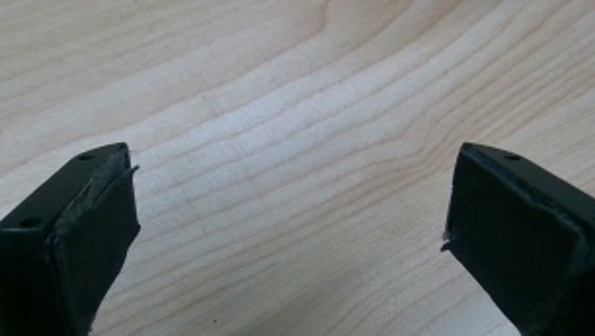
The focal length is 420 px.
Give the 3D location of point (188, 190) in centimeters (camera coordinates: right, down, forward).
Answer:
(-3.6, 0.7, 13.5)

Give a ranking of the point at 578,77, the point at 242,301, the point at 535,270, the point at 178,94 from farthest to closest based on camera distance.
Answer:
the point at 578,77, the point at 178,94, the point at 242,301, the point at 535,270

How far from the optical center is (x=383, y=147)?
0.498 ft

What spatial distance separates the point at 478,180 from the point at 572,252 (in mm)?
26

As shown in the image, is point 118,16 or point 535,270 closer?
point 535,270

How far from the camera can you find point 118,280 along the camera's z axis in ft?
0.395

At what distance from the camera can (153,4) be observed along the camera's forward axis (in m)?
0.166

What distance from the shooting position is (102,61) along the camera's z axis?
0.499 ft

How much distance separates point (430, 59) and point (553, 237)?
0.110m

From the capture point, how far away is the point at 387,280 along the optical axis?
132 millimetres

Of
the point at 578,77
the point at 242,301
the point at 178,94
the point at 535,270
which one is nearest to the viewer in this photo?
the point at 535,270

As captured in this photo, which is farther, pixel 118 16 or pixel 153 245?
pixel 118 16

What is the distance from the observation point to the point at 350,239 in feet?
0.446

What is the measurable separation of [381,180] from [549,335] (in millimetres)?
74

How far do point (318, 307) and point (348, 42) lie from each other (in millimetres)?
103

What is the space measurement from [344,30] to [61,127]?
11.3 cm

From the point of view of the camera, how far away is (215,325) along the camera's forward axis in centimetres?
11.9

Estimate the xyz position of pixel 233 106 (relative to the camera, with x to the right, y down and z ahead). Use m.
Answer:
(-0.023, -0.022, 0.151)

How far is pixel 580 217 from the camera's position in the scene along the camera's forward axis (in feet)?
0.241

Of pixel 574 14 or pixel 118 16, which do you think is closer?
pixel 118 16

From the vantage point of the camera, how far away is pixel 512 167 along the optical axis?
91 millimetres

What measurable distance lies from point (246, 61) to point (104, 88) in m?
0.053

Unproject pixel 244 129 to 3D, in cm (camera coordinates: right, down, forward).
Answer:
(-1.9, -1.3, 14.8)
